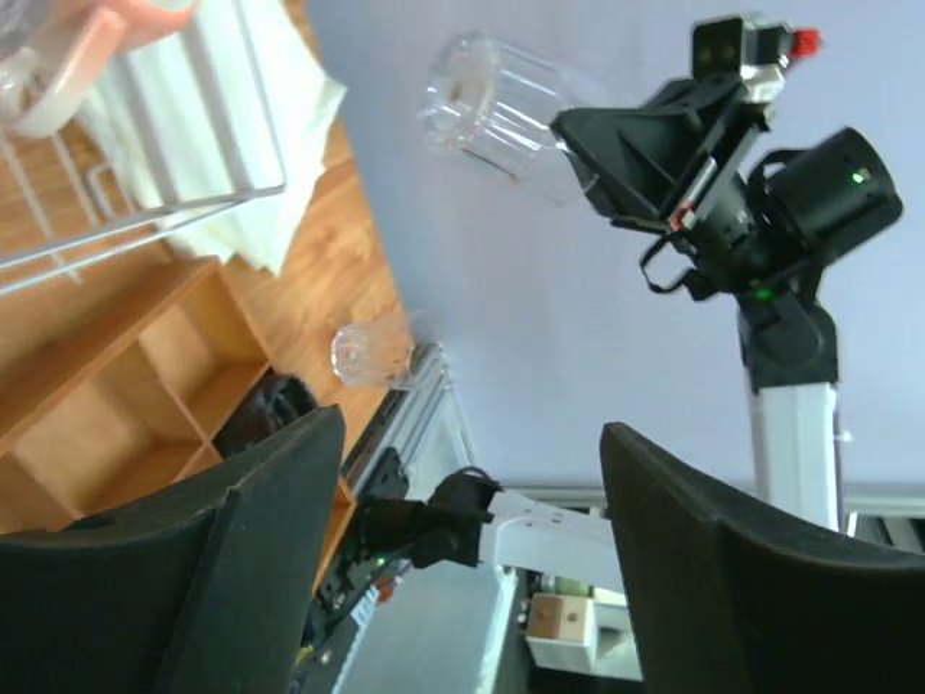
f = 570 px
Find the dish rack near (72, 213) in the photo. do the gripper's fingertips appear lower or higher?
Lower
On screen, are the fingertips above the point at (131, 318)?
No
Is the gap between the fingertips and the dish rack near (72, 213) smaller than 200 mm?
No
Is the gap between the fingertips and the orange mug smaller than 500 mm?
Yes
